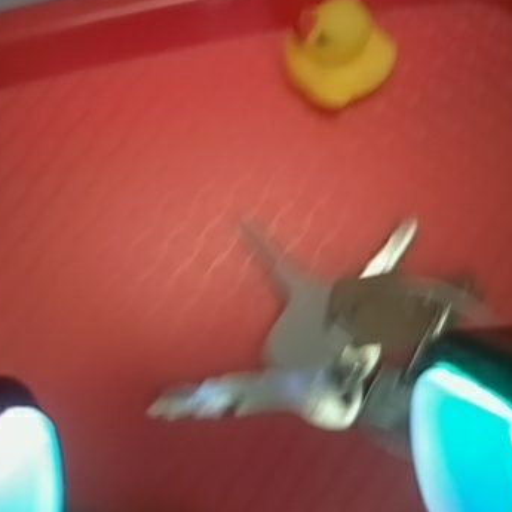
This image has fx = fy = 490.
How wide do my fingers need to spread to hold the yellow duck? 3.0 cm
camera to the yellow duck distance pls 14.8 cm
